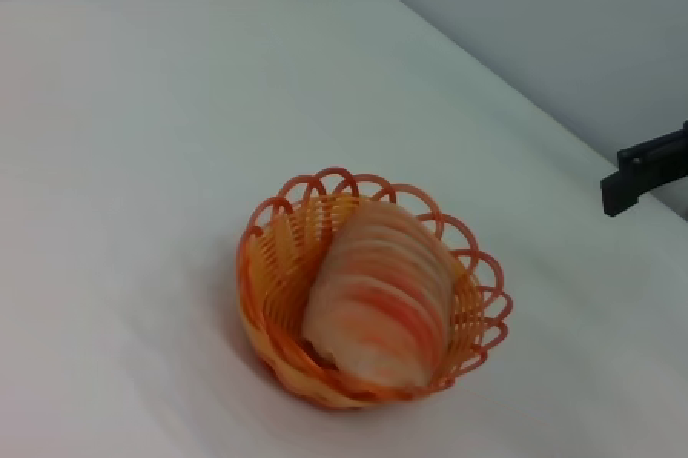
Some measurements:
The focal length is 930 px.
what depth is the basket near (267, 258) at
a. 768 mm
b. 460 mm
b.
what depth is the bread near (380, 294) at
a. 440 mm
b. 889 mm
a.
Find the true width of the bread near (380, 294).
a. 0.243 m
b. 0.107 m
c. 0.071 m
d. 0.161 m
c.
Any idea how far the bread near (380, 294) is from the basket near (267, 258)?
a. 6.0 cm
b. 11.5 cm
a.
